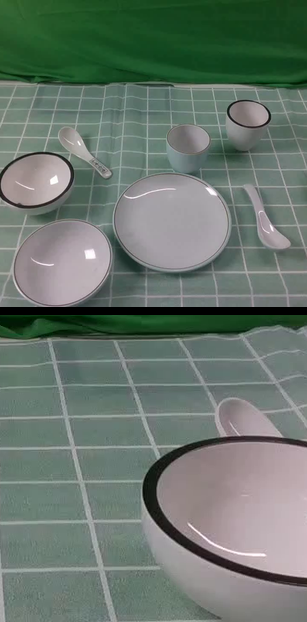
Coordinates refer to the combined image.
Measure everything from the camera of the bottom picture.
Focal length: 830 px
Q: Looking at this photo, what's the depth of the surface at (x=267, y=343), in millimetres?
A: 640 mm.
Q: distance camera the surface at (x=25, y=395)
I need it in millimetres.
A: 543 mm.
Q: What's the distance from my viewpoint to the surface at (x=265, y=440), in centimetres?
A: 40.2 cm.
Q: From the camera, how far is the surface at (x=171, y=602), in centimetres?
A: 37.7 cm.
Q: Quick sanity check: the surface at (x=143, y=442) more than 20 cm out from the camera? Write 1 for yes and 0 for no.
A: 1
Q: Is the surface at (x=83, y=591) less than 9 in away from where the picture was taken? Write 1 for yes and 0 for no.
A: 0
